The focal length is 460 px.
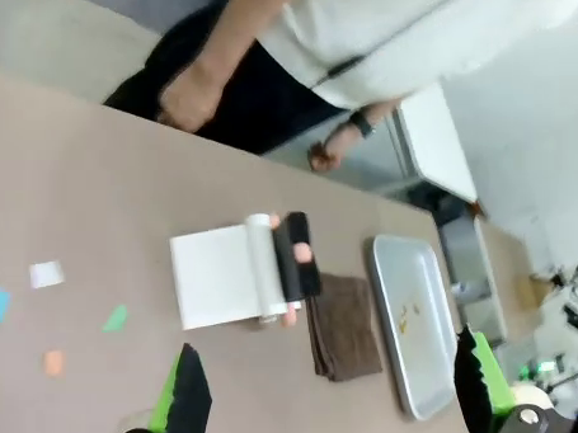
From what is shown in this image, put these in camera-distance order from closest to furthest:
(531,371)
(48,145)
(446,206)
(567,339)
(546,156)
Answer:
(48,145) → (531,371) → (567,339) → (546,156) → (446,206)

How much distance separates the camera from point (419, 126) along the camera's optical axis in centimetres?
149.3

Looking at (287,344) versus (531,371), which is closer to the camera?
(287,344)

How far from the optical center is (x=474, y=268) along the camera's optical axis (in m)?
4.160

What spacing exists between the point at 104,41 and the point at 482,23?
147.0 cm

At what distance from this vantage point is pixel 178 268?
0.491m

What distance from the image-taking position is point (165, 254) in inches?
19.26

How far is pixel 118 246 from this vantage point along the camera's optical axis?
0.444 meters

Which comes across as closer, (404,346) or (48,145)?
(48,145)

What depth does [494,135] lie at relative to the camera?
3.693 meters

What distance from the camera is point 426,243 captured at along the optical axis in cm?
106.7

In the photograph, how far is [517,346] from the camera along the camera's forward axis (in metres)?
2.310

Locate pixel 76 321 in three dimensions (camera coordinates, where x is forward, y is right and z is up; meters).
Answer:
(0.381, -0.194, -0.094)

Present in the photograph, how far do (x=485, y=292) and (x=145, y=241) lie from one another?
8.422 feet

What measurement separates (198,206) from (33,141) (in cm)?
21.7

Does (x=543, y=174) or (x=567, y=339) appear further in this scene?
(x=543, y=174)

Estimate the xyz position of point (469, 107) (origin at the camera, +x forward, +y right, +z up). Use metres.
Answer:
(3.261, 1.368, 0.848)

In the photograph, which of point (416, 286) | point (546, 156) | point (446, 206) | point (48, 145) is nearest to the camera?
point (48, 145)

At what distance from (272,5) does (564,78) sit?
3.068m

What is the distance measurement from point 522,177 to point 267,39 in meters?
3.794

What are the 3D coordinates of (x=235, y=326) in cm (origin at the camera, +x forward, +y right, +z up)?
(53.4, -6.5, -13.1)

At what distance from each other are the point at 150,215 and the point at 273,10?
33.3 cm

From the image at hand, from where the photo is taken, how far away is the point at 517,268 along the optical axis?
8.645 ft
